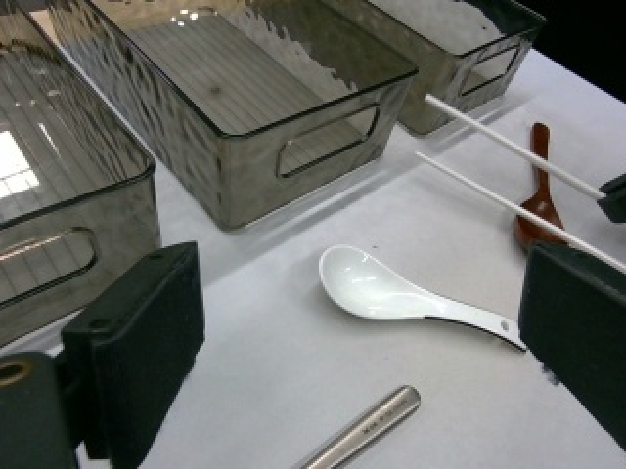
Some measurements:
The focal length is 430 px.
Q1. How much distance separates the camera from the surface at 298,118?
A1. roughly 226 millimetres

Q2. How much distance separates the camera from the surface at 161,61?
A2. roughly 363 millimetres

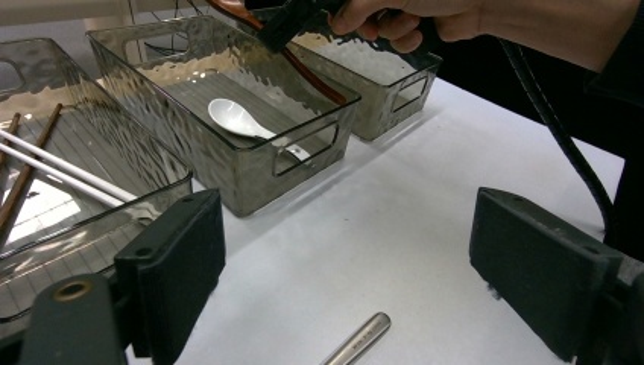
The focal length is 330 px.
Q3. How much distance separates the camera from the surface at 600,158?
A3. roughly 470 millimetres

Q4. How much distance separates the camera from the surface at 416,128?
A4. roughly 453 millimetres

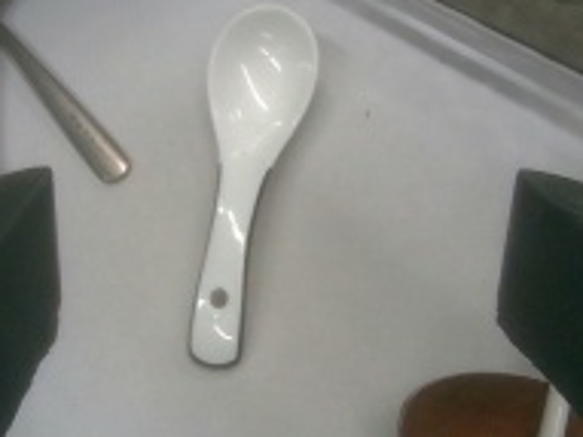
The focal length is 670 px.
Q5. How much distance separates the camera from the surface at 376,53?
A5. roughly 265 millimetres

Q6. How much distance separates the camera from the surface at 4,187?
A6. roughly 88 millimetres

